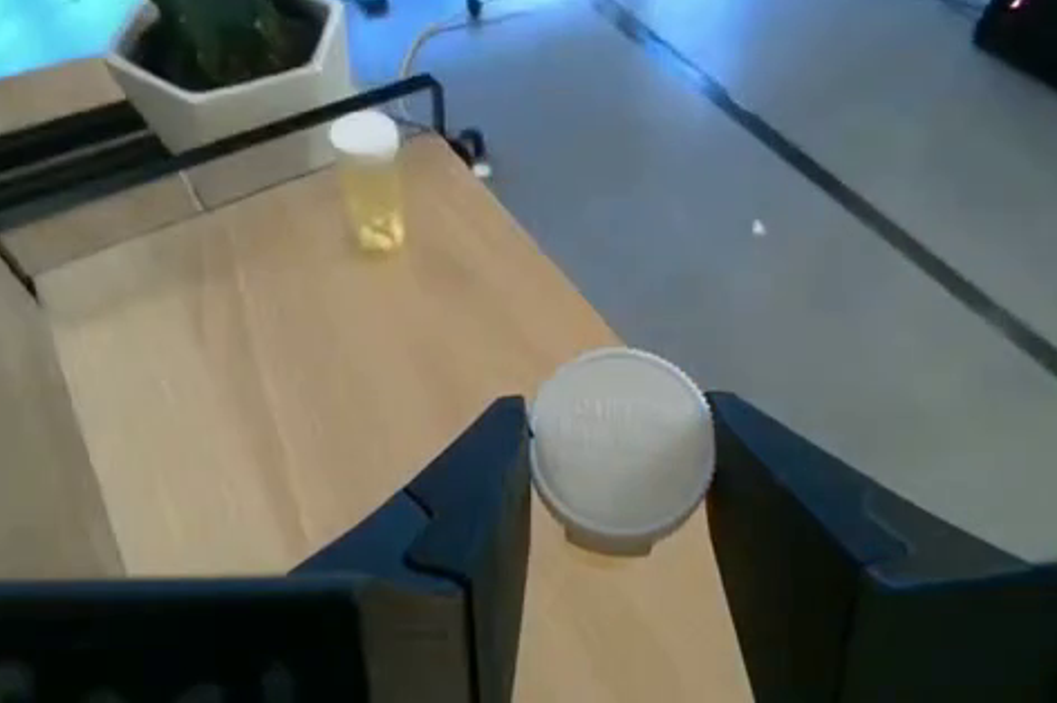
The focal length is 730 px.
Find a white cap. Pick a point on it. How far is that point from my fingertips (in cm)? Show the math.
Where the fingertips would meet: pixel (622, 424), depth ~ 10.9 cm
White cap: pixel (623, 442), depth ~ 9.7 cm
Ahead = object depth - fingertip depth = 9.7 - 10.9 = -1.2 cm
Right of the fingertips ~ -0.1 cm
Down from the fingertips ~ 0.0 cm
Total distance = sqrt(ahead**2 + right**2 + down**2) = sqrt((-1.2)**2 + (-0.1)**2 + 0.0**2) = 1.2 cm
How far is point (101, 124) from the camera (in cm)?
56.5
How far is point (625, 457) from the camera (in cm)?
9.6
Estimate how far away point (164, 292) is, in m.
0.307
